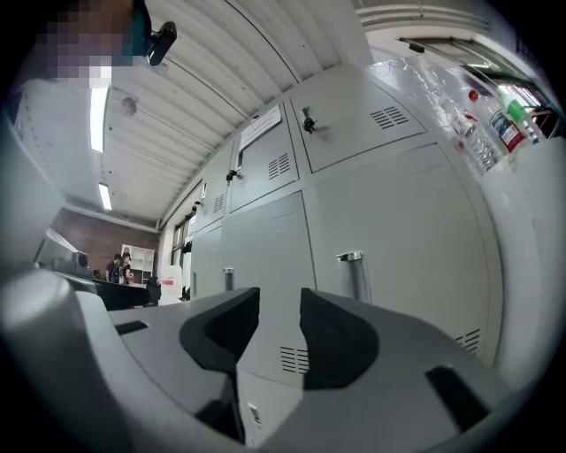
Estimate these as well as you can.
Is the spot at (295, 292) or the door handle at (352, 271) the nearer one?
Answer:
the door handle at (352, 271)
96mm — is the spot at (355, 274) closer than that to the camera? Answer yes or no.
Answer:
no
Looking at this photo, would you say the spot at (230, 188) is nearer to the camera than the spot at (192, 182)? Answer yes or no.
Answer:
yes
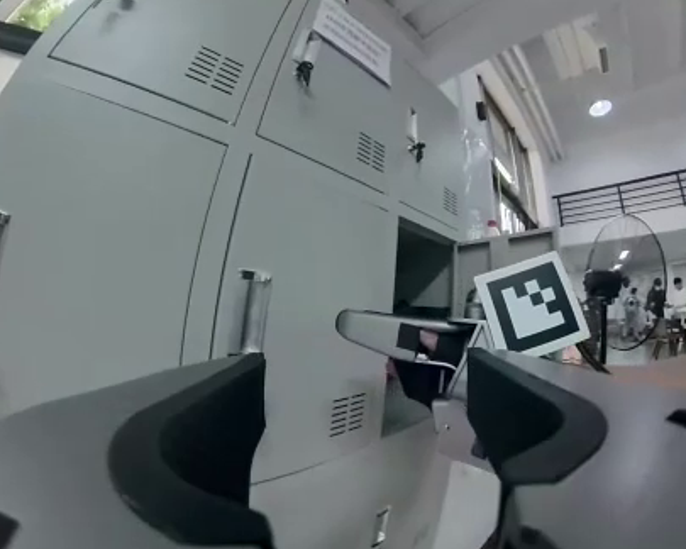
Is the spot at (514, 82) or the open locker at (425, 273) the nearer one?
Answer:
the open locker at (425, 273)
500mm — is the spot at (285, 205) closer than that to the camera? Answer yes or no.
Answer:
yes
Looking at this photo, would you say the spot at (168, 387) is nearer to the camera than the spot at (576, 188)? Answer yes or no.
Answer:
yes
